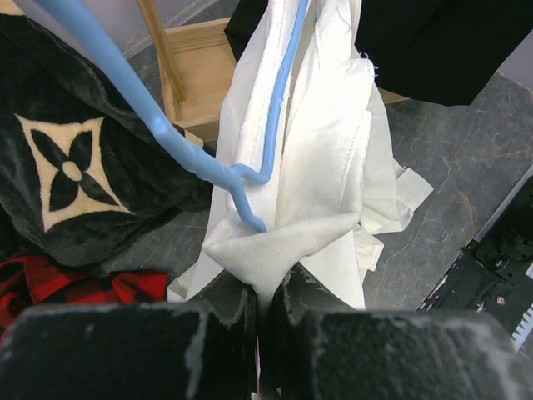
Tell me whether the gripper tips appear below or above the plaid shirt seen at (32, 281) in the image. The gripper tips appear above the plaid shirt seen at (32, 281) in the image.
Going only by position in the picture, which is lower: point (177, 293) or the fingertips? In the picture, point (177, 293) appears lower than the fingertips.
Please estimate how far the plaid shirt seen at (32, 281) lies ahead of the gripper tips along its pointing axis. 3.7 in along the approach axis.
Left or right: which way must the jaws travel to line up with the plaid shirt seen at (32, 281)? Left, I think.
